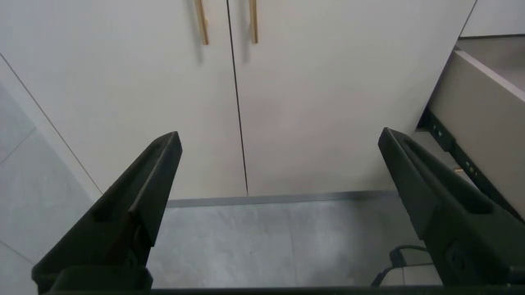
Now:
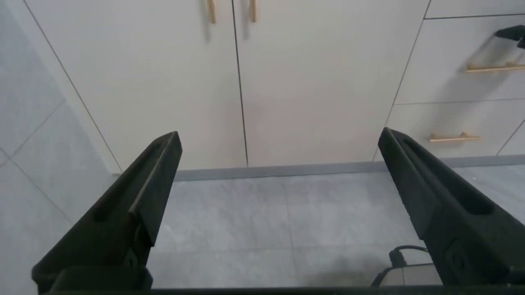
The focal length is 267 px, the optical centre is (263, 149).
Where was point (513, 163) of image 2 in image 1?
out of view
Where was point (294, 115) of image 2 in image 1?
[301, 143]
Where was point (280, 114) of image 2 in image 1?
[284, 142]
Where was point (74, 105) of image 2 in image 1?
[45, 135]
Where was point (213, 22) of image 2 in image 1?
[206, 43]
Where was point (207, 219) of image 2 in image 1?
[203, 253]
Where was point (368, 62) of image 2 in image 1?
[389, 86]
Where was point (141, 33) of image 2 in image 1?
[119, 55]
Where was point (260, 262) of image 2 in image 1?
out of view
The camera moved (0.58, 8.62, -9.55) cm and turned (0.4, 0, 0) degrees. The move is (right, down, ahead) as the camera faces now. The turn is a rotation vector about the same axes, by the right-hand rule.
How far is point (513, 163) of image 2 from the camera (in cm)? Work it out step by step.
In image 1: out of view, so can't triangulate
Estimated depth ≈ 101.6 cm
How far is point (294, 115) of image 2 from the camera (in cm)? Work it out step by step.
In image 1: (301, 143)
Lens distortion: small
Corrected for the turn = (301, 143) rotated by (-0.4, 0, 0) degrees = (301, 145)
Parallax in y = 145 − 115 = 30 px
Pixels from centre = 145 − 149 = -4 px
Depth = (focal length × move down − pixels from centre × move ahead) ÷ parallax = (267 × 8.62 − (-4) × (-9.55)) ÷ 30 = (2301.54 − 38.2) ÷ 30 = 2263.34 ÷ 30 = 75.4 cm
